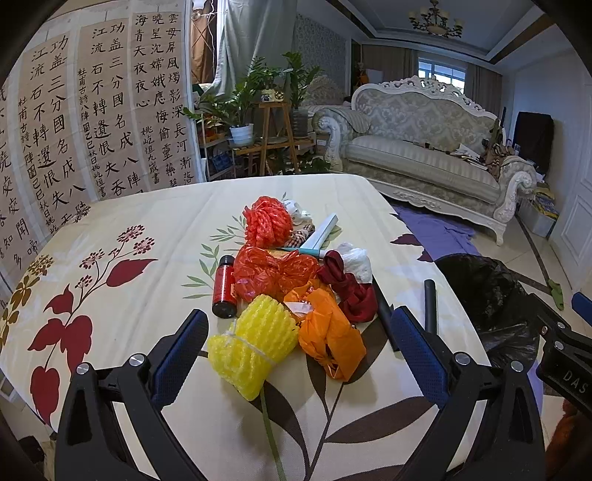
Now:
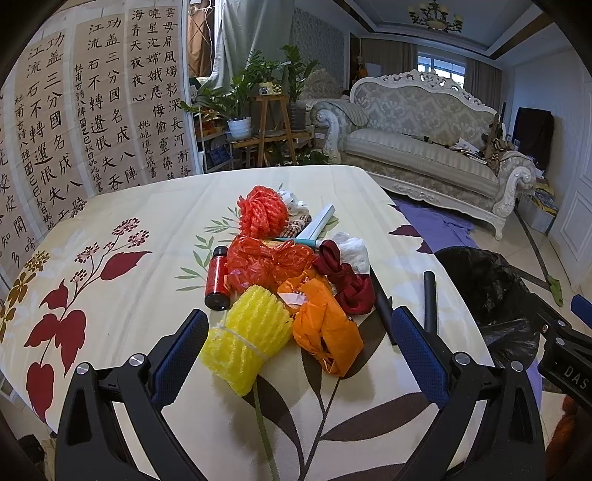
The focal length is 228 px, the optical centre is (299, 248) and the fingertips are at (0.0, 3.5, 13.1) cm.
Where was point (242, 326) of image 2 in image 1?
[251, 334]
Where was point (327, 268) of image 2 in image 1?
[331, 277]
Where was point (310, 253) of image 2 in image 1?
[314, 263]
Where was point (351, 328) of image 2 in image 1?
[355, 335]
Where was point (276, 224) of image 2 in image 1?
[281, 233]
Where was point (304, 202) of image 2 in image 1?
[307, 212]
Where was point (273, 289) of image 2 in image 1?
[279, 298]
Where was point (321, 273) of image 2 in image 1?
[325, 283]
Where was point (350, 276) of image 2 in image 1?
[353, 285]
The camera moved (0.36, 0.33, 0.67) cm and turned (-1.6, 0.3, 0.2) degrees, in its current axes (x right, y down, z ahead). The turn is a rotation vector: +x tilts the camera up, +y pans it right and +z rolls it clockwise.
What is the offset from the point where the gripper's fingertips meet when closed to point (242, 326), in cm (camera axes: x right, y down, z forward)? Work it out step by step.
Match in image 1: (251, 334)
Lens distortion: small
Without the rotation = (251, 334) rotated by (1.6, -0.3, -0.2) degrees = (251, 327)
Parallax in x = 251 - 242 = 9 px, too small to triangulate
Depth by eye ≈ 13.1 cm
Right of the camera ≈ -3.5 cm
Down from the camera ≈ 4.8 cm
Offset = (right, down, depth) - fingertips = (-3.5, 4.8, 13.1) - (0.0, 3.5, 13.1) = (-3.5, 1.3, 0.0) cm
If I closed now, would that point be between the fingertips? maybe
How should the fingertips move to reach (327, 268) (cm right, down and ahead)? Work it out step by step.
Match in image 1: (331, 277)
Lens distortion: small
Without the rotation = (331, 277) rotated by (1.6, -0.3, -0.2) degrees = (330, 270)
Parallax in x = 330 - 327 = 3 px, too small to triangulate
Depth by eye ≈ 18.4 cm
Right of the camera = (x - centre x) * depth / focal length = (327 - 299) * 18.4 / 228 = 2.3 cm
Down from the camera = (y - centre y) * depth / focal length = (268 - 248) * 18.4 / 228 = 1.6 cm
Offset = (right, down, depth) - fingertips = (2.3, 1.6, 18.4) - (0.0, 3.5, 13.1) = (2.3, -1.9, 5.3) cm
If I closed now, would that point be between the fingertips? no
